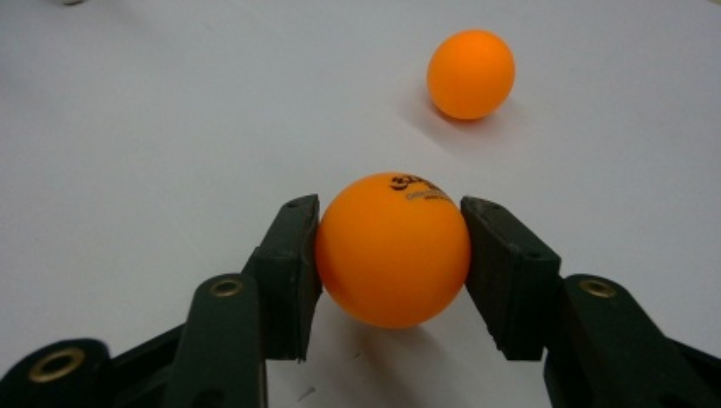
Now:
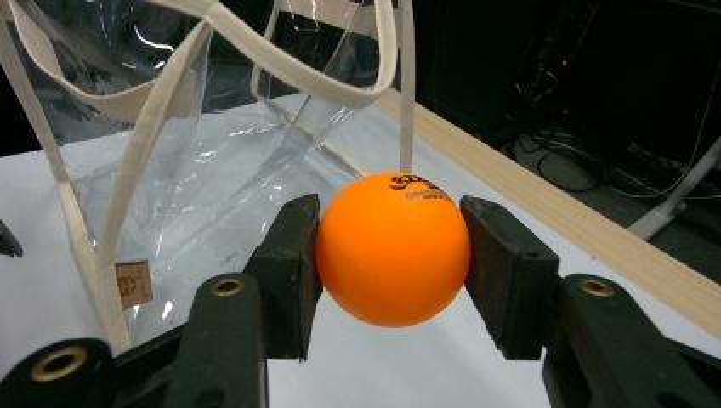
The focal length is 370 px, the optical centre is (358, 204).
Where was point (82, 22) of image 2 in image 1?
out of view
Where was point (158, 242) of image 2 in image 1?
out of view
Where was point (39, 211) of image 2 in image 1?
out of view
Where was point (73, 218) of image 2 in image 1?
out of view
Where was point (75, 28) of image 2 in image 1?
out of view
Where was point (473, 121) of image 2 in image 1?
out of view
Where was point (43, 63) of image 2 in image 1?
out of view
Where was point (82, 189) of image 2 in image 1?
out of view
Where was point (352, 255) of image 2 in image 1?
moved
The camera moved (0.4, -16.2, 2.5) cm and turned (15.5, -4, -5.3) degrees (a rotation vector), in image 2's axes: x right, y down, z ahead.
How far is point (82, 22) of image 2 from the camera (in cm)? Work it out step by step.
Same point in image 1: out of view, so can't triangulate
Depth ≈ 26.7 cm
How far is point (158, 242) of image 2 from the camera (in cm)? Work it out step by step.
Same point in image 1: out of view, so can't triangulate
Depth ≈ 29.7 cm
